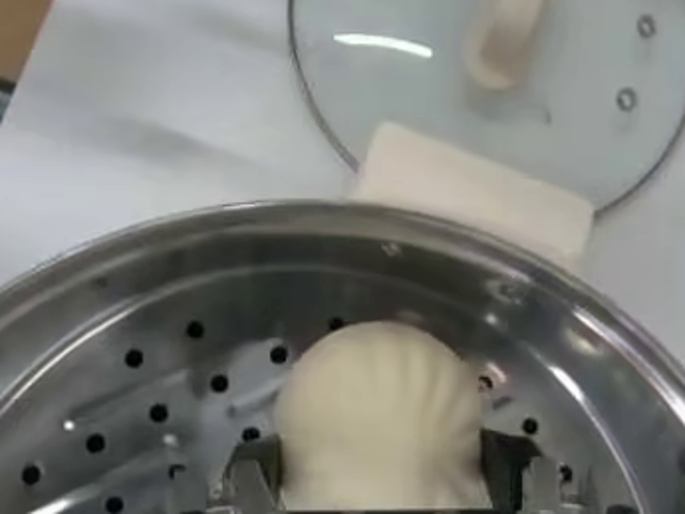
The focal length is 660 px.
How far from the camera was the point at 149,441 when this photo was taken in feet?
0.841

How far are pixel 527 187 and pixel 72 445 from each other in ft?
0.638

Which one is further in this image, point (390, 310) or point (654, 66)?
point (654, 66)

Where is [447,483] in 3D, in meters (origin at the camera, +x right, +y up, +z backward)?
(0.035, -0.075, -0.210)

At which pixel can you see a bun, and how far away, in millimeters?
(376, 415), 215 millimeters

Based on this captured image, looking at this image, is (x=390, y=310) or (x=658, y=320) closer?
(x=390, y=310)

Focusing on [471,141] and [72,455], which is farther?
[471,141]

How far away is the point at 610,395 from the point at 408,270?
80 millimetres

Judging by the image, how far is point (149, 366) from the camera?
0.252m

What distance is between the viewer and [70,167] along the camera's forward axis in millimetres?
412

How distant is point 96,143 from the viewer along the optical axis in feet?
1.366

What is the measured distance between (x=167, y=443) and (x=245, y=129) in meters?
0.224

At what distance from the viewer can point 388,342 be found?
227 mm

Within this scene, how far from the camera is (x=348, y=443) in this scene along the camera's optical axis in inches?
8.38

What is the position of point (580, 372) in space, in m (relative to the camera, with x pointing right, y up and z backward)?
(0.078, -0.038, -0.210)

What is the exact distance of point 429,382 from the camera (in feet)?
0.725

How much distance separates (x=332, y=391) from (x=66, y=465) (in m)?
0.113

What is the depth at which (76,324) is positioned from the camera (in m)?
0.236
